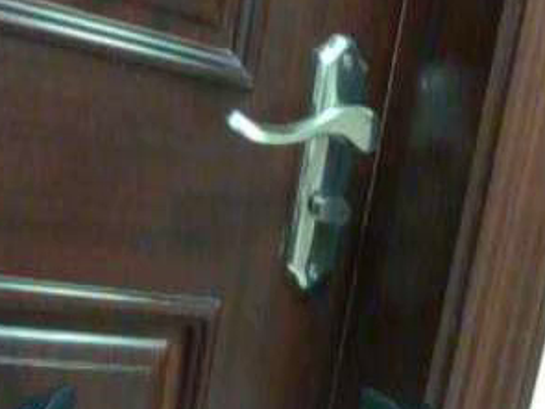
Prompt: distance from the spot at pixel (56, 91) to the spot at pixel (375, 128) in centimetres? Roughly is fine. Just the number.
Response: 25

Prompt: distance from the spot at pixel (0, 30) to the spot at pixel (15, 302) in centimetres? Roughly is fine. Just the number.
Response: 14

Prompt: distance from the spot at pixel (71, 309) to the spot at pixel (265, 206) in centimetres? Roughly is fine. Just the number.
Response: 16

